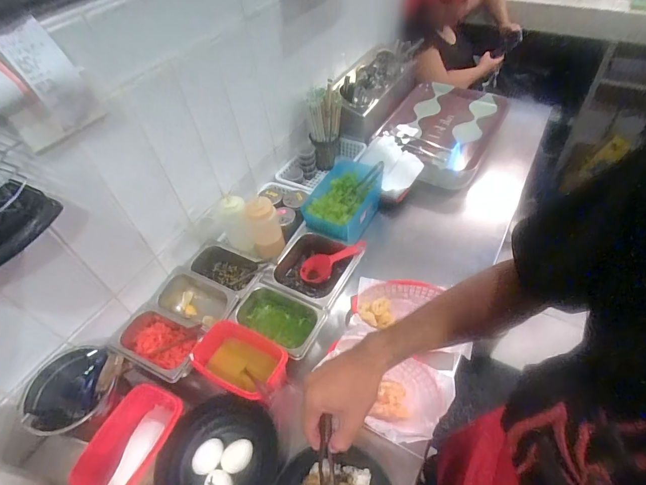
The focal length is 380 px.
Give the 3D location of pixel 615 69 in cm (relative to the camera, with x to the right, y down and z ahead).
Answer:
(128.1, -75.5, 157.8)

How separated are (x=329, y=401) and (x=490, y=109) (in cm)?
111.7

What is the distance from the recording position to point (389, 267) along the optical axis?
3.046 feet

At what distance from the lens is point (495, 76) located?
1.488 m

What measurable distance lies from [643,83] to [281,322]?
1929 mm

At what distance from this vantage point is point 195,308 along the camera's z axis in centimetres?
83.8

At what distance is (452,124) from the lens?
114.2 cm

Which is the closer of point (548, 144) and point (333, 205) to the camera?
point (333, 205)

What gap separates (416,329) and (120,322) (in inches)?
23.47

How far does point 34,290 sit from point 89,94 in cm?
31.1

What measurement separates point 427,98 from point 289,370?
1034 millimetres

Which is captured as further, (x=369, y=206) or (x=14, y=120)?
(x=369, y=206)

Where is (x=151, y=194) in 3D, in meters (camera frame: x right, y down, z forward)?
(-0.316, -0.089, 0.718)

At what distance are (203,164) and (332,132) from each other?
0.408m

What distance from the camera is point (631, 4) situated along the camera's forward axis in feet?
5.052

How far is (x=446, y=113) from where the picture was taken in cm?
119.9

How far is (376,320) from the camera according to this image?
2.424 ft

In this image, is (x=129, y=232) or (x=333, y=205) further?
(x=333, y=205)

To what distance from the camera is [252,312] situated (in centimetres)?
79.4

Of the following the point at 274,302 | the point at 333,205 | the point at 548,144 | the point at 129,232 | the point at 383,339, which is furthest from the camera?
the point at 548,144

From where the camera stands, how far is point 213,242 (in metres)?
0.883

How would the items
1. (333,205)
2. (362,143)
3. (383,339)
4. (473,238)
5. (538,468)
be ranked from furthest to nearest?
(362,143), (473,238), (333,205), (383,339), (538,468)

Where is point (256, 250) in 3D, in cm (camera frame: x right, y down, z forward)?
(-15.1, 1.8, 87.4)
